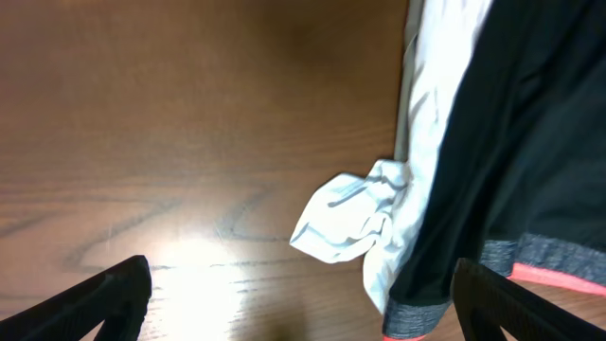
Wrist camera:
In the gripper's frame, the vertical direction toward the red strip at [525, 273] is down.
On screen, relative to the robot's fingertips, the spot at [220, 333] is lower.
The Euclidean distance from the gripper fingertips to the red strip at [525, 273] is 34.6 centimetres.
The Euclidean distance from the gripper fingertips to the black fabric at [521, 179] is 28.8 centimetres.
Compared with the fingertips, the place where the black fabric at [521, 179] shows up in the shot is higher.
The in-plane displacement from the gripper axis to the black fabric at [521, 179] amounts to 20.9 centimetres to the right and 5.8 centimetres down.
